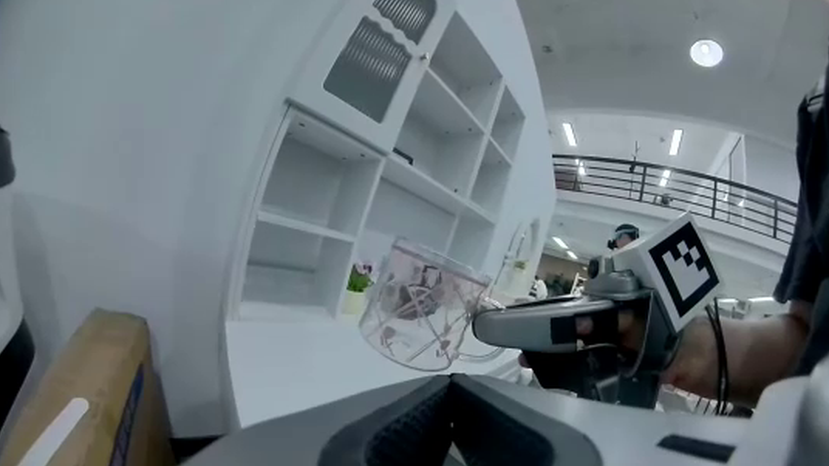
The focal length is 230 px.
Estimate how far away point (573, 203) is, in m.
4.30
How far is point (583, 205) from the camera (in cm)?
417.8
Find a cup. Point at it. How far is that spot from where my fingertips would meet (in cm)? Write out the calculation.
Where the fingertips would meet: at (459, 361), depth ≈ 11.0 cm
Cup: at (418, 307), depth ≈ 15.2 cm
Forward = object depth − fingertip depth = 15.2 − 11.0 = 4.2 cm
Right of the fingertips ≈ -2.5 cm
Down from the fingertips ≈ -1.8 cm
Straight-line distance = √(forward² + right² + down²) = √(4.2² + (-2.5)² + (-1.8)²) = 5.2 cm
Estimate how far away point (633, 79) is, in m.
3.14
